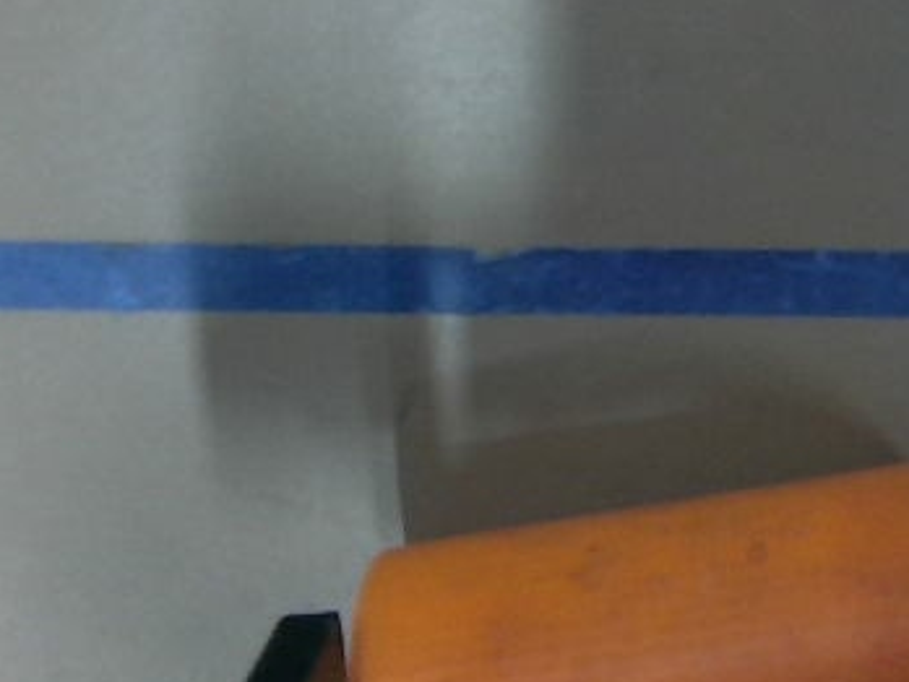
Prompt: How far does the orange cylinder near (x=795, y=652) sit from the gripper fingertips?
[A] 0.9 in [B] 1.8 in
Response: [A] 0.9 in

